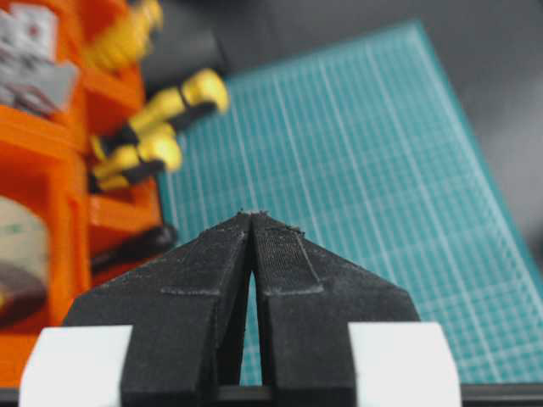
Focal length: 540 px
Q: Which is farther out, the spot at pixel column 456, row 365 or the spot at pixel column 148, row 227? Reply in plain English.
A: Given the spot at pixel column 456, row 365 and the spot at pixel column 148, row 227, the farther one from the lens is the spot at pixel column 456, row 365.
Q: Estimate the distance from the camera to the spot at pixel column 14, row 299. Measure in m. Reply in plain English.
A: The spot at pixel column 14, row 299 appears at a camera distance of 0.227 meters.
Q: Which is farther away in this picture, the spot at pixel column 18, row 154 or the spot at pixel column 181, row 70? Reply in plain English.
A: Ranking the spot at pixel column 18, row 154 and the spot at pixel column 181, row 70 by depth, the farther comes out as the spot at pixel column 181, row 70.
